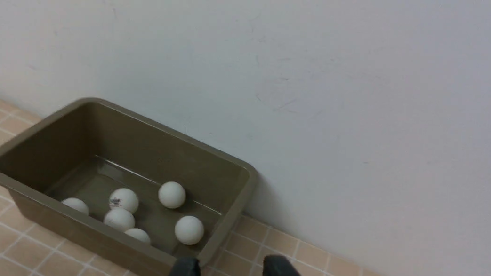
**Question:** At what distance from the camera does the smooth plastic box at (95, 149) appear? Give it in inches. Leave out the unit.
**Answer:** 27

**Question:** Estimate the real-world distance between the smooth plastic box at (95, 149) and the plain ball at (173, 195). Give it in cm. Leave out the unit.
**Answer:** 17

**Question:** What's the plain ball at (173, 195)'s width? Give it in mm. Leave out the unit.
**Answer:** 40

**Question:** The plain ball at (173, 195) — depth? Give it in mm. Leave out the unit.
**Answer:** 625

